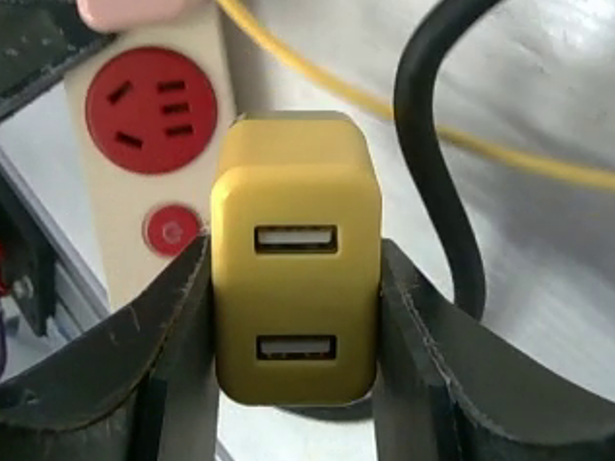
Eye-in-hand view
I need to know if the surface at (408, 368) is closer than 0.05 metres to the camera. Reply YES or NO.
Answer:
NO
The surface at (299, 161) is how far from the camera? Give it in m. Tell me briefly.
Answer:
About 0.114 metres.
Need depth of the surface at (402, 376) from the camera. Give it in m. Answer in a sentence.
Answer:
I'd estimate 0.093 metres.
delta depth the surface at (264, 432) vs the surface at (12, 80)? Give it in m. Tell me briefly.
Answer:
Roughly 0.090 metres.
